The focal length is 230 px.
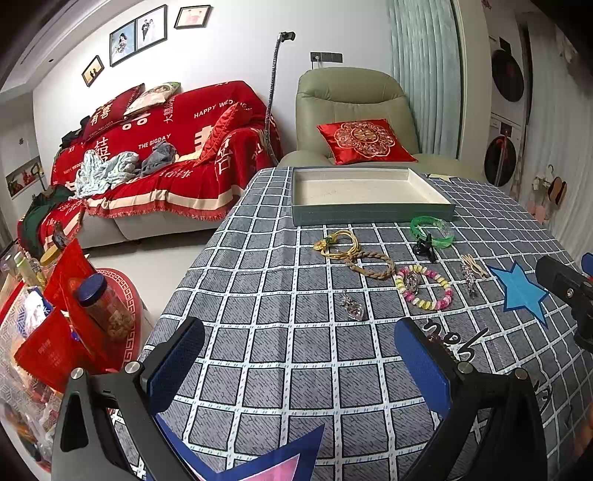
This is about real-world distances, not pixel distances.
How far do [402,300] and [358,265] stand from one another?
7.2 cm

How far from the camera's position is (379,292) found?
0.774 ft

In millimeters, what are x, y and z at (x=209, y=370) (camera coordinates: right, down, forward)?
(-80, 104, 173)

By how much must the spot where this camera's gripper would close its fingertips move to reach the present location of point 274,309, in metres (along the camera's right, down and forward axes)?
(-0.026, 0.023, 0.099)

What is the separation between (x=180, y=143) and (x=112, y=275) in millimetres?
1182

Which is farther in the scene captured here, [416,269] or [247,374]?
[416,269]

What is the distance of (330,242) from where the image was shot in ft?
1.017

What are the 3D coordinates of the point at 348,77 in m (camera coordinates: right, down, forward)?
(0.311, -1.099, 1.096)

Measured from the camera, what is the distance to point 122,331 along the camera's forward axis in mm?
398

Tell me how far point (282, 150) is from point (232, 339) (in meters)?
1.761

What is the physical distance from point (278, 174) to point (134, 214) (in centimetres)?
98.8

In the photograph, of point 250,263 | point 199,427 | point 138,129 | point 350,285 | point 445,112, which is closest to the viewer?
point 199,427

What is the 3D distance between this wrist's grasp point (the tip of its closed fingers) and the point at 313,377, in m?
0.077

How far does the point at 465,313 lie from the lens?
0.642 feet

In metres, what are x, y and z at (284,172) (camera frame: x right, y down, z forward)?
(-0.038, -0.209, 0.567)

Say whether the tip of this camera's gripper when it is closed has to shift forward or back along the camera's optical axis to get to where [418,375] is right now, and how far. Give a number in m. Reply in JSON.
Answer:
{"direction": "back", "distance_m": 0.055}

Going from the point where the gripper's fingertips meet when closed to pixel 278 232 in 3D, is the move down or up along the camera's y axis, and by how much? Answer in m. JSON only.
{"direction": "up", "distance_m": 0.067}

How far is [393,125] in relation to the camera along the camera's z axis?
1.162 m

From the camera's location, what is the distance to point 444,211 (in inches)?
13.16

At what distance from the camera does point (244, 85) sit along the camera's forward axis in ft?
4.292

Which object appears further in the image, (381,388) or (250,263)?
(250,263)

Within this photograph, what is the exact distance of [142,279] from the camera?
1.091 meters

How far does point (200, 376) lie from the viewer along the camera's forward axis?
6.61 inches

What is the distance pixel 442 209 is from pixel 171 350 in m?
0.408

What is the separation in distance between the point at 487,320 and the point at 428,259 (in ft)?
0.391

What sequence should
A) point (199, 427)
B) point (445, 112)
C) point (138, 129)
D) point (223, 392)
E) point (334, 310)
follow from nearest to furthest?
point (199, 427) → point (223, 392) → point (334, 310) → point (445, 112) → point (138, 129)

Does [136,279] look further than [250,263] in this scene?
Yes
